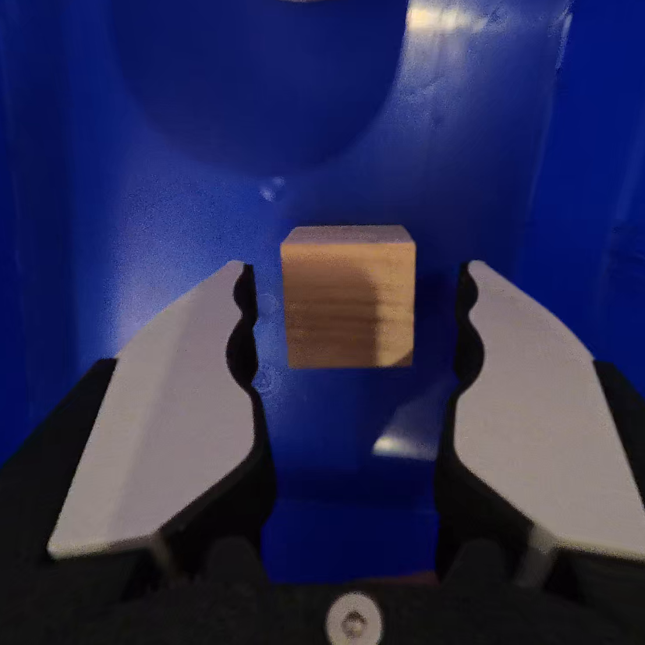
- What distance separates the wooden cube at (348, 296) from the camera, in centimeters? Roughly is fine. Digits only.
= 13
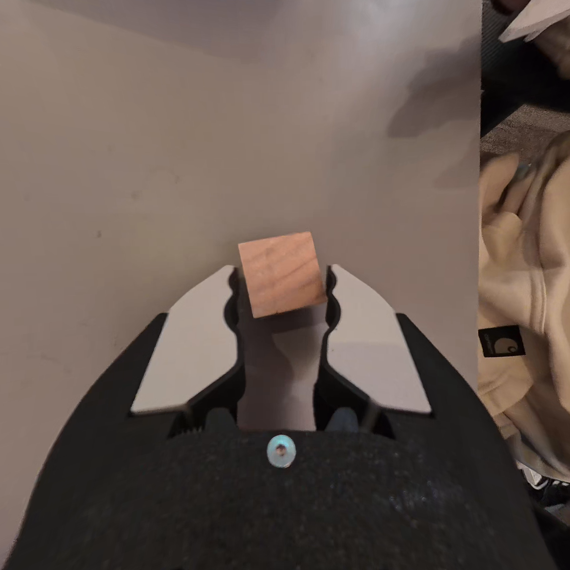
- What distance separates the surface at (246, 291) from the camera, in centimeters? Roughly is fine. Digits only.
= 16
